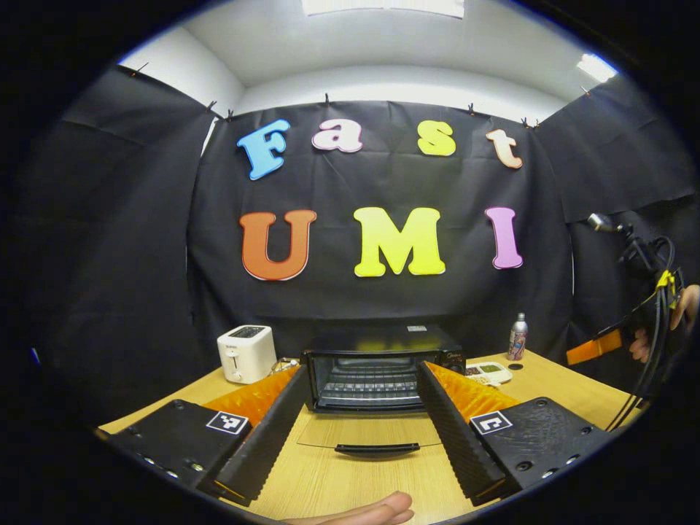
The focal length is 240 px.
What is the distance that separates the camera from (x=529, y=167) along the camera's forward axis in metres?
0.788

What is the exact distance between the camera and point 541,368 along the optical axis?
45.2 cm

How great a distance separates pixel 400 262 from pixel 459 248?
0.236 m

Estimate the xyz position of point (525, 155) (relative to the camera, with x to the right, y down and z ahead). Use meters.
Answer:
(0.864, -0.622, 0.800)

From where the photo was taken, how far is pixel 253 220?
845 millimetres

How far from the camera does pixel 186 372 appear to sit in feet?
2.149

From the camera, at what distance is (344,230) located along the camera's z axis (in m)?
0.846

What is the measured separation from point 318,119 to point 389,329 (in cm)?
106.0

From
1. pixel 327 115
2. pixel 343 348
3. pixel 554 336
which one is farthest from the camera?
pixel 327 115

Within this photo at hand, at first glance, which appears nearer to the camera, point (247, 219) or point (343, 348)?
point (343, 348)

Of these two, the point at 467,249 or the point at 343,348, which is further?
the point at 467,249

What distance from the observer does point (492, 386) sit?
0.431 metres

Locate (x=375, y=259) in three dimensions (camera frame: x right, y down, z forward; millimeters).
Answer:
(89, -13, 823)

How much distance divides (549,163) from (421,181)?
0.778 m

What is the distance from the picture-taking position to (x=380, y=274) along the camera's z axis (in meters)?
0.815

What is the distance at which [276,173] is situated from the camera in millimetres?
877

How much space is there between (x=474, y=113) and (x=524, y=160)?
0.391 m

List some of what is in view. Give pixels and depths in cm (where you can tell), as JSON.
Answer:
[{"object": "white toaster", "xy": [247, 352], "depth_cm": 52.3}, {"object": "bottle", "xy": [518, 336], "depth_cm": 55.1}, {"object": "divided dish", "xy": [488, 373], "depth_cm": 49.9}, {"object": "electric oven", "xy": [380, 369], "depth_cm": 56.9}, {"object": "wooden table", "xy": [558, 379]}]
